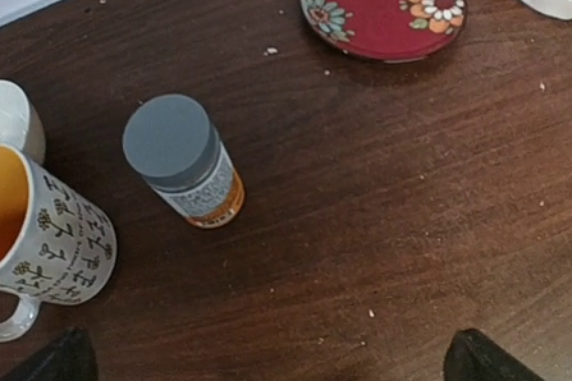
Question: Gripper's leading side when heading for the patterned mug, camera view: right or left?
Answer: Left

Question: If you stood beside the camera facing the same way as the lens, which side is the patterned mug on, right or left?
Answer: Left

